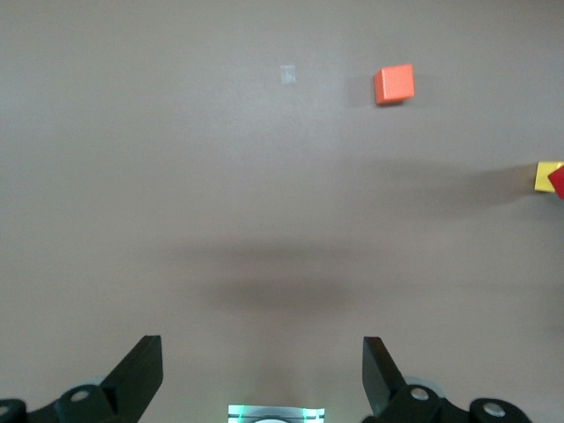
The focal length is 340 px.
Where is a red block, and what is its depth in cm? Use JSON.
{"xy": [394, 85], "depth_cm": 54.4}
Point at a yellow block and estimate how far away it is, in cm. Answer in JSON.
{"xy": [545, 167], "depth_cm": 59.9}
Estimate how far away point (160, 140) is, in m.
0.599
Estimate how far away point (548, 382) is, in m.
0.681
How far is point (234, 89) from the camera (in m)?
0.585
